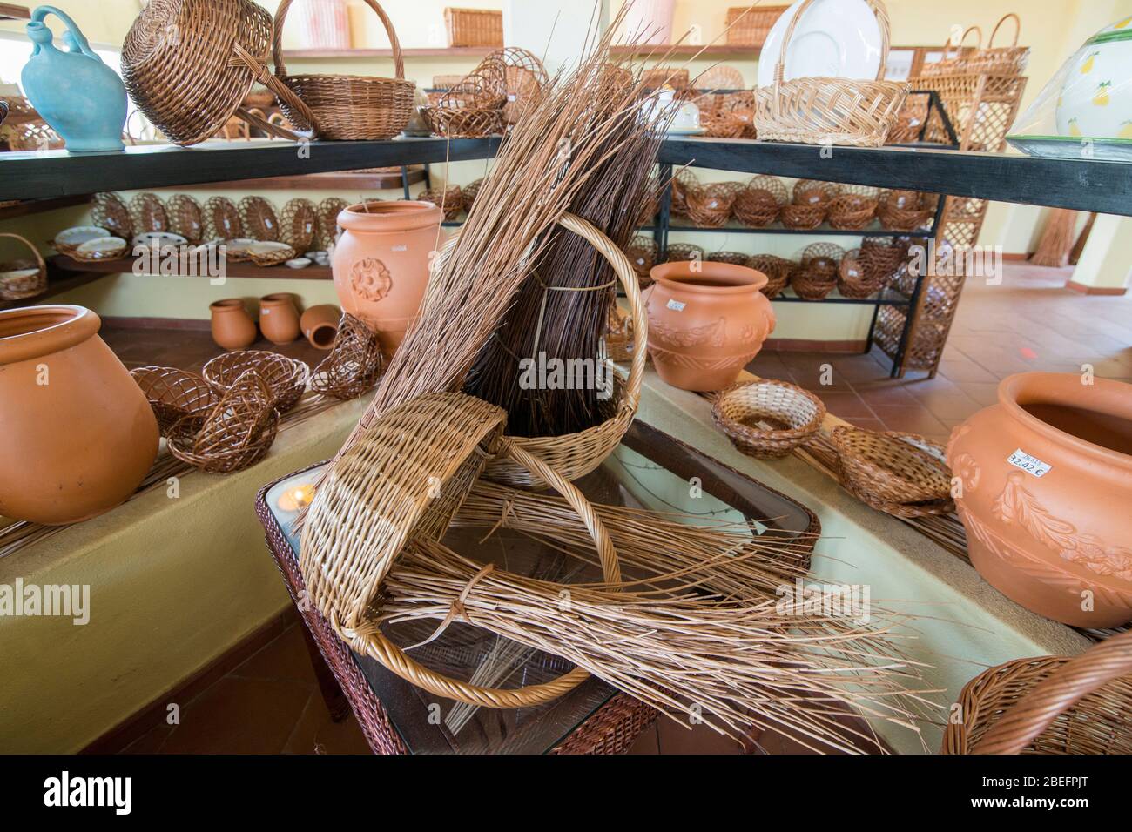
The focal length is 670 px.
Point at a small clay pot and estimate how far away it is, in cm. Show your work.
Location: (706, 323)
Edge pixels: (676, 386), (732, 265)
Apparent size = √((732 - 676)² + (386 - 265)²) = 133 px
Physical size ≈ 26.3 cm
Depth = focal length × physical size / apparent size = 670 × 26.3 / 133 = 132.5 cm
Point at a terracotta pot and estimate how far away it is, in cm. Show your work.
Location: (385, 264)
Edge pixels: (381, 350), (394, 202)
Apparent size = √((394 - 381)² + (350 - 202)²) = 149 px
Physical size ≈ 31.0 cm
Depth = focal length × physical size / apparent size = 670 × 31.0 / 149 = 139.4 cm
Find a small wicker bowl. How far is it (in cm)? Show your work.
Location: (893, 471)
Edge pixels: (833, 444), (953, 503)
Apparent size = √((953 - 833)² + (503 - 444)²) = 134 px
Physical size ≈ 21.6 cm
Depth = focal length × physical size / apparent size = 670 × 21.6 / 134 = 108.0 cm
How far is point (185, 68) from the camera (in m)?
0.913
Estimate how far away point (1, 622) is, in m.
0.919
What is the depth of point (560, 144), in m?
0.819
